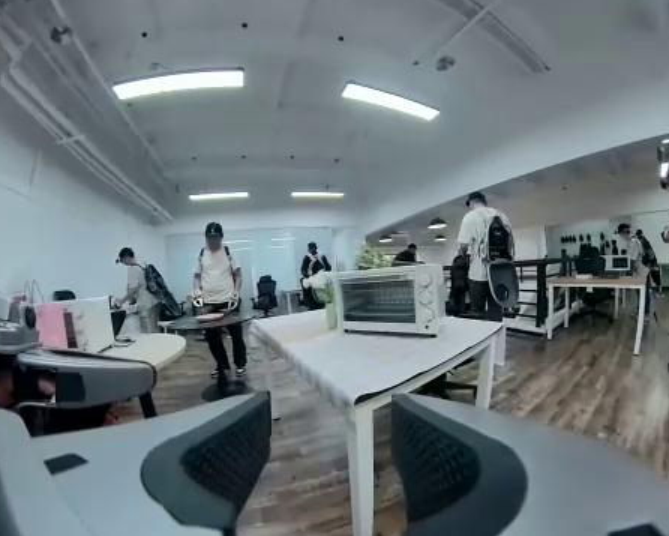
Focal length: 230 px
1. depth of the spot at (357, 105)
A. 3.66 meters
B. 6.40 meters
A
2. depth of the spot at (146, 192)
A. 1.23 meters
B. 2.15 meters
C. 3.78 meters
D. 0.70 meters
C
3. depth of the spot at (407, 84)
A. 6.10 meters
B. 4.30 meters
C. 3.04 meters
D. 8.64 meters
C
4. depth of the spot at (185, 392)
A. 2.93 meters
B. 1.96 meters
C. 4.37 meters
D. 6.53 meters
B
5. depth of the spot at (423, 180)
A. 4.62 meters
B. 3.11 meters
A
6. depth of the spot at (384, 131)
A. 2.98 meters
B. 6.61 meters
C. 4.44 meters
C
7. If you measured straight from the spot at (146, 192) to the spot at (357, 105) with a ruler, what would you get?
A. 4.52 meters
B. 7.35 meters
A
